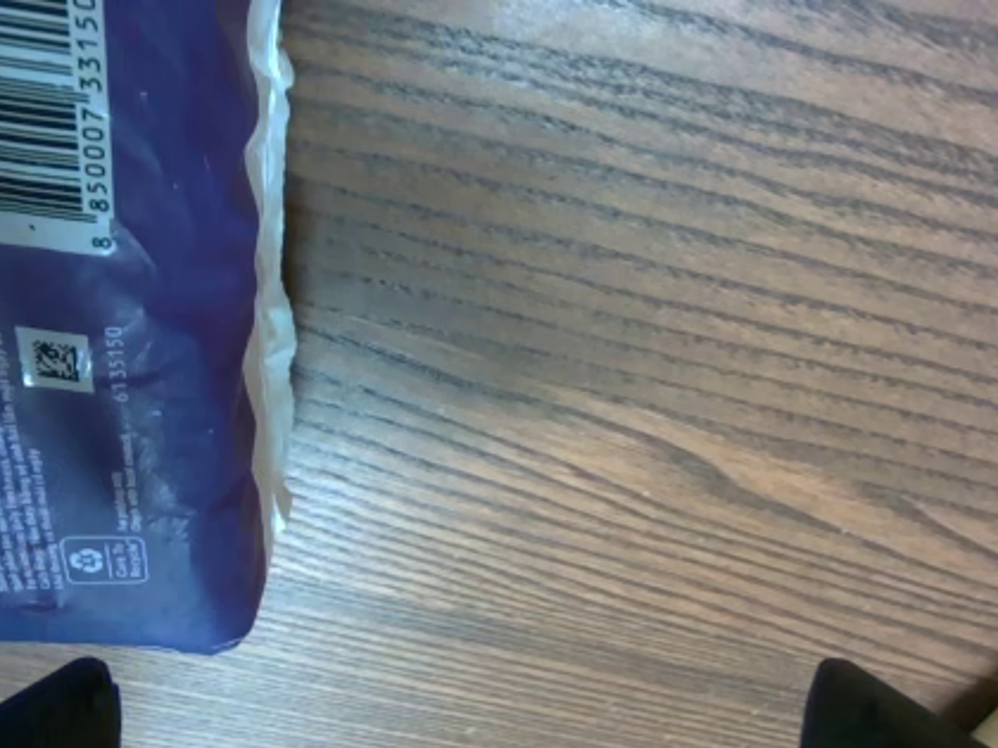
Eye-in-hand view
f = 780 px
How far ahead along the tool axis is the barcode at (3, 58) from the TCP? Round it.
1 cm

What left-right and up-down translation of the end effector aligns it with the barcode at (3, 58), leaving depth alone?
a. left: 4 cm and down: 7 cm
b. right: 4 cm and down: 7 cm
c. left: 4 cm and up: 7 cm
d. right: 4 cm and up: 7 cm
c

